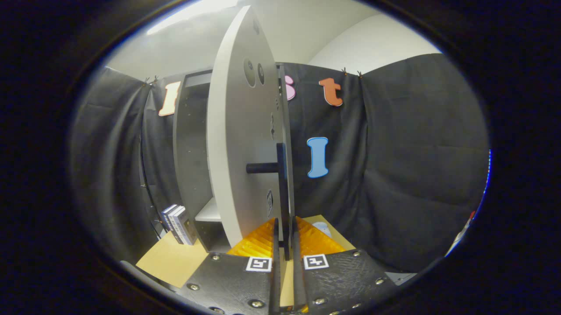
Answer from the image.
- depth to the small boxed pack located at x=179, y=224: 531 mm
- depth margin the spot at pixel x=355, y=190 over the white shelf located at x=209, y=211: 594 mm
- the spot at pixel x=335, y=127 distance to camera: 947 mm
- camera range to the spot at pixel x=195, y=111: 498 mm
